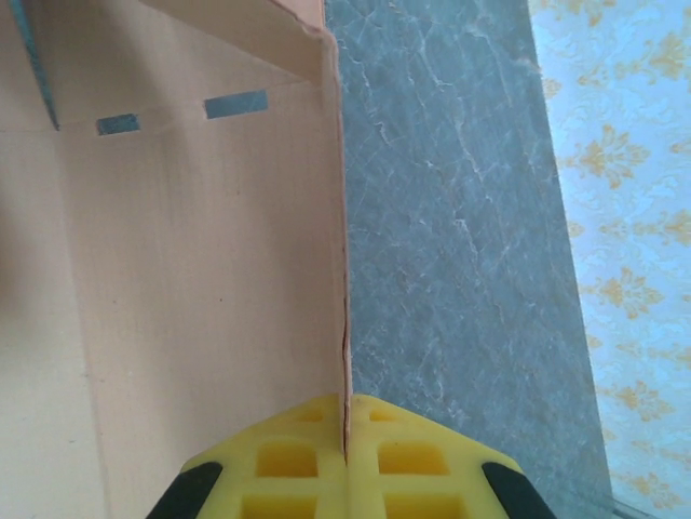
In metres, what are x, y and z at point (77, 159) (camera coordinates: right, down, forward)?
(-0.094, -0.033, 0.145)

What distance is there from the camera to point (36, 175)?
0.453ft

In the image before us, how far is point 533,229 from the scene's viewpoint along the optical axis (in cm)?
36.9

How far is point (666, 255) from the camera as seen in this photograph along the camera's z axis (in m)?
0.385

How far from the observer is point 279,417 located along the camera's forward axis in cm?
7.9

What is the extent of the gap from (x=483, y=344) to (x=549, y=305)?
0.109 meters

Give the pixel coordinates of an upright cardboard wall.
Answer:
(205, 270)

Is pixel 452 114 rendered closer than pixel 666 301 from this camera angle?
Yes

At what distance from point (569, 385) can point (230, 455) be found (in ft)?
1.489

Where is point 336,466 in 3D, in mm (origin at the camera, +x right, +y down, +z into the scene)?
(-2, 32, 63)

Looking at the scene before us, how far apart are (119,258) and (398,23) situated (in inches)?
8.17

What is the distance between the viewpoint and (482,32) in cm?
30.7

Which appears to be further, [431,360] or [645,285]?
[645,285]

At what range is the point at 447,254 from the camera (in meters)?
0.295

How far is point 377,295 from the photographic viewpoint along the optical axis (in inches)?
10.01

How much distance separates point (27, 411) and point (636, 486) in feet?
2.169

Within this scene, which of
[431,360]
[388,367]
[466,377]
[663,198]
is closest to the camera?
[388,367]

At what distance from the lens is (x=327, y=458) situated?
0.216 ft
